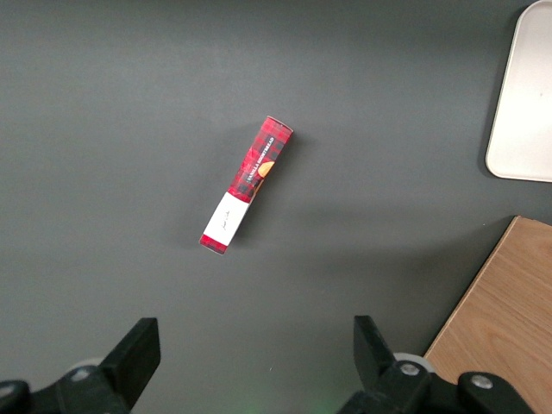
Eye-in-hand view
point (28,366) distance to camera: 64.1 cm
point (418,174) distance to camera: 54.6 cm
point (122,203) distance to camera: 55.6 cm
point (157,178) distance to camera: 54.6 cm
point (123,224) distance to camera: 56.6 cm
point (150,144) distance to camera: 53.2 cm
